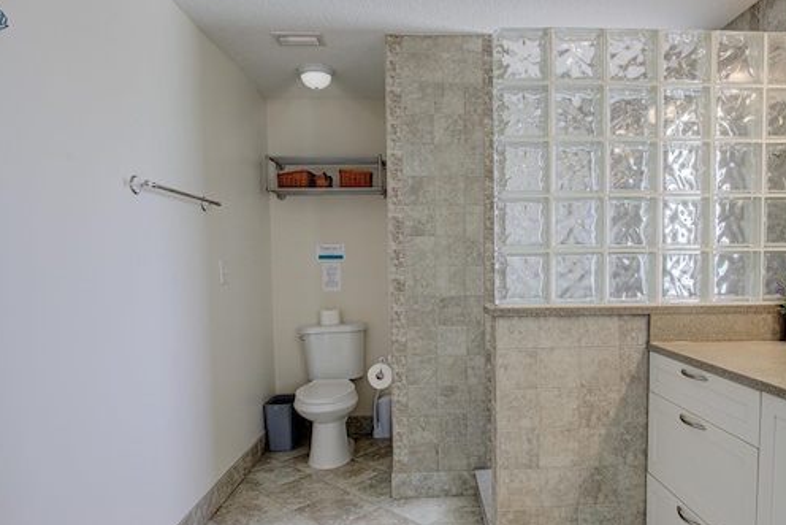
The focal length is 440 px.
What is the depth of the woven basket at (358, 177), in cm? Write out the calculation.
Opposite edges: (338, 177), (373, 177)
Actual span ≈ 23.7 cm
Apparent span = 373 − 338 = 35 px
Depth = focal length × actual span / apparent span = 440 × 23.7 / 35 = 297.9 cm
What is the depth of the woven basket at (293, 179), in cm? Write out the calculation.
Opposite edges: (277, 178), (314, 178)
Actual span ≈ 25.7 cm
Apparent span = 314 − 277 = 37 px
Depth = focal length × actual span / apparent span = 440 × 25.7 / 37 = 305.6 cm
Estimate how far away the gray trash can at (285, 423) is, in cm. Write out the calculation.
Opposite edges: (280, 394), (285, 452)
Actual span ≈ 38.9 cm
Apparent span = √((285 − 280)² + (452 − 394)²) = 58 px
Depth = focal length × actual span / apparent span = 440 × 38.9 / 58 = 295.1 cm
